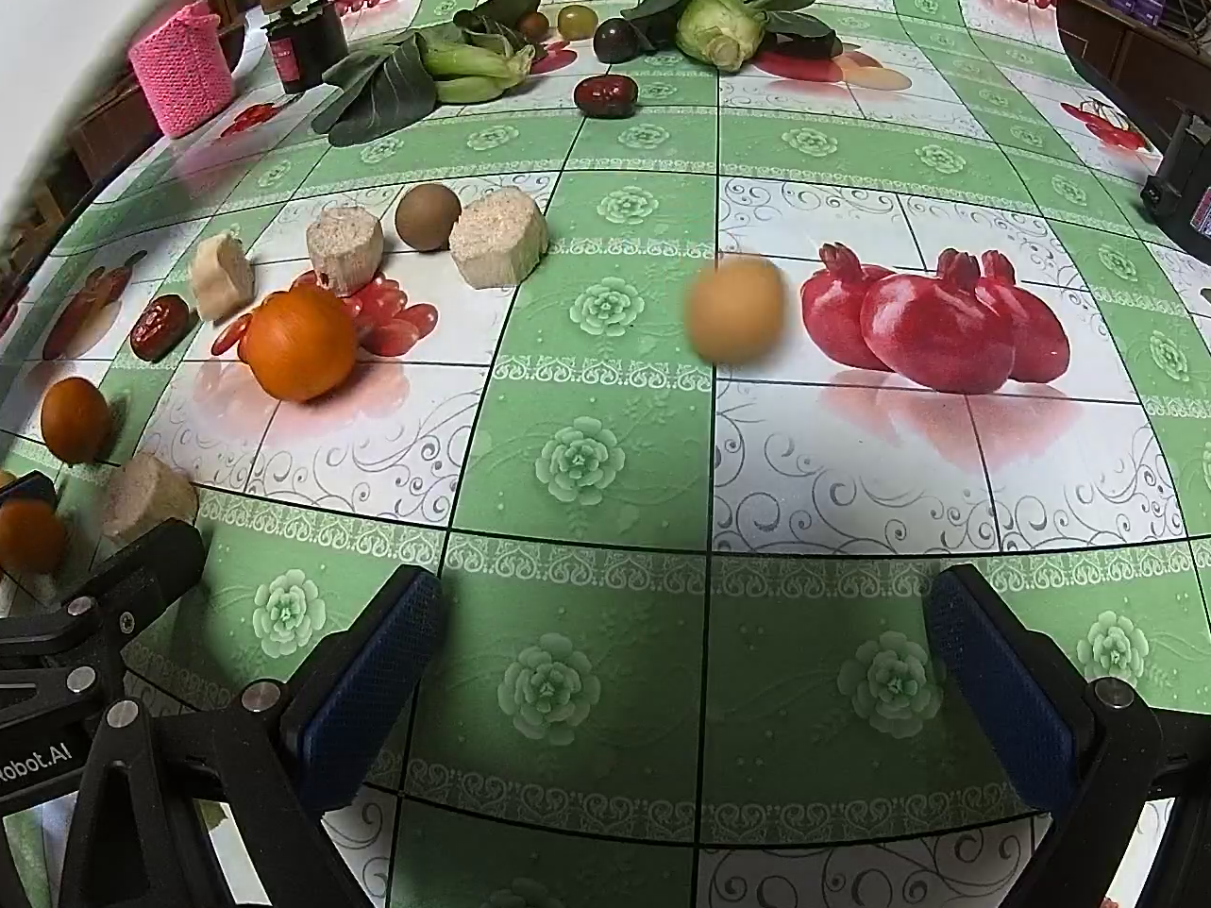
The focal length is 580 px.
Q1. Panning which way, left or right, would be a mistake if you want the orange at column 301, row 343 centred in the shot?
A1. right

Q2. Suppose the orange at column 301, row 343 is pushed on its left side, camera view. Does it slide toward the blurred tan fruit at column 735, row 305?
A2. yes

